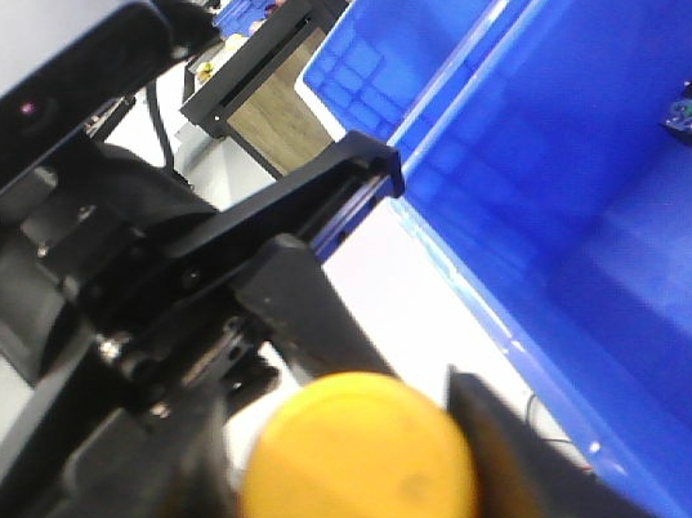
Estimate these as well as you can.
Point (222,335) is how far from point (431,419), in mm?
77 millimetres
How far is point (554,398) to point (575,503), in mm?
Best guess: 195 millimetres.
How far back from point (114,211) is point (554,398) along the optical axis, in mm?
Around 105 millimetres deeper.
